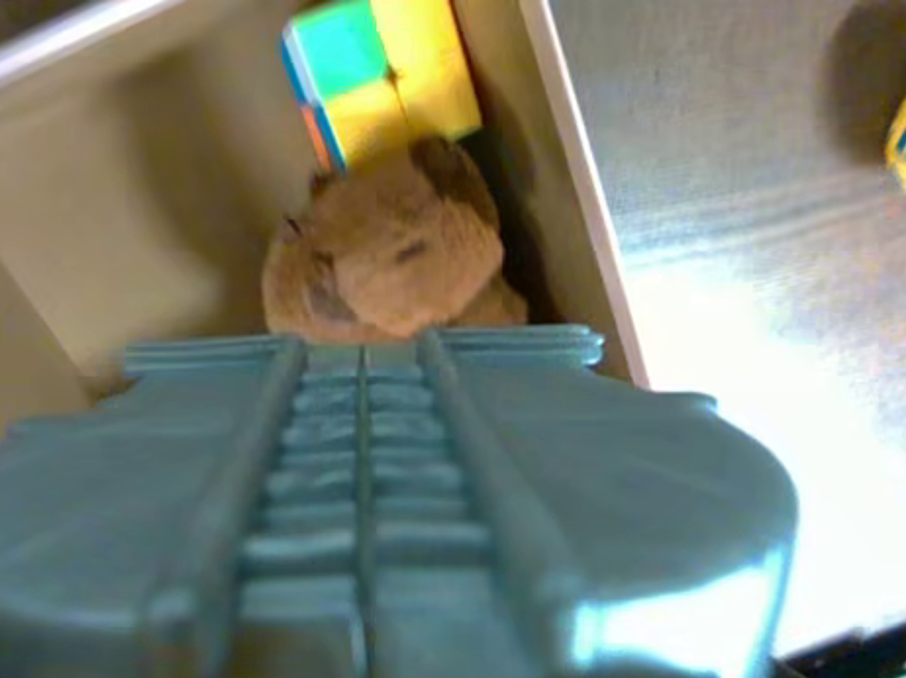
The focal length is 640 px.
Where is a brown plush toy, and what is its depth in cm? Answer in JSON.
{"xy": [383, 265], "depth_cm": 19.5}
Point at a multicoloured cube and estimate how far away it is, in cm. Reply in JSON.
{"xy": [373, 49], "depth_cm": 20.2}
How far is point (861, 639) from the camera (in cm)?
45.0
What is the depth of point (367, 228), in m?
0.20
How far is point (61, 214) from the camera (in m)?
0.24
